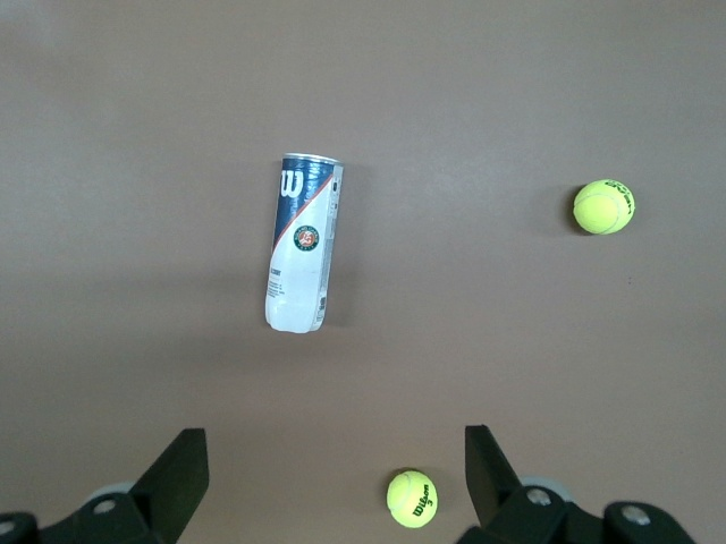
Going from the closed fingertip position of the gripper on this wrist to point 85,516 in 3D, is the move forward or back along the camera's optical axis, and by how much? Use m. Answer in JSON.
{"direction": "back", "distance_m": 0.064}

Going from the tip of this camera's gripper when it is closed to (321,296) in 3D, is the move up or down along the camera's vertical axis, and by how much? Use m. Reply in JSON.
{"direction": "up", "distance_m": 0.032}

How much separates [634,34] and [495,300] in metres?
0.371

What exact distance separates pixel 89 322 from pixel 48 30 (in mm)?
374

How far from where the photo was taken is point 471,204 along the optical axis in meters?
0.568

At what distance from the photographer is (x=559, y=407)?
605 mm

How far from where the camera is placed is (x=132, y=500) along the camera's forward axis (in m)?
0.108

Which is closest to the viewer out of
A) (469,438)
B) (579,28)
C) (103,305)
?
(469,438)

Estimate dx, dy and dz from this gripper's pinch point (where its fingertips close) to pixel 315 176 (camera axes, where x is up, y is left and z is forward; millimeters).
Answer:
(172, 46, 340)

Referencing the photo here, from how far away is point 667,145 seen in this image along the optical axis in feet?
1.817

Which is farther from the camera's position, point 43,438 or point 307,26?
point 43,438

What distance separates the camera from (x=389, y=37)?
54.0cm

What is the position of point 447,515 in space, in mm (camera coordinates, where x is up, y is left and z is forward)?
(-349, -118, 630)

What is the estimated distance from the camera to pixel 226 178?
0.567 meters

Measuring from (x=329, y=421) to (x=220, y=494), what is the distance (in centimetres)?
19.6

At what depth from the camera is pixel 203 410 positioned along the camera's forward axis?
61.2cm

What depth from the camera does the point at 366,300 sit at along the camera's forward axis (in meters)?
0.589

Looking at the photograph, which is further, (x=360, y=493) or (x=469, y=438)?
(x=360, y=493)

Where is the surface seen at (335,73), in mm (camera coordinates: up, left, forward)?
(251, 38, 546)

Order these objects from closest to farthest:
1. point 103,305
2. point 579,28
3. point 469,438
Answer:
1. point 469,438
2. point 579,28
3. point 103,305

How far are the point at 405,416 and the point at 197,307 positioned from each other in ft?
1.053

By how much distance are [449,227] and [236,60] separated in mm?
342

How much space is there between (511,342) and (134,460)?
0.557 m

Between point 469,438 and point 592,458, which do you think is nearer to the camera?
point 469,438

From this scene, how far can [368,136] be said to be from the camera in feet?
1.830

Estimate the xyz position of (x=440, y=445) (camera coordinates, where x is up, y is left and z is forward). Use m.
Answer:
(-0.242, -0.105, 0.615)

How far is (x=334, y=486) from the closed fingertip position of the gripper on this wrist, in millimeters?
524
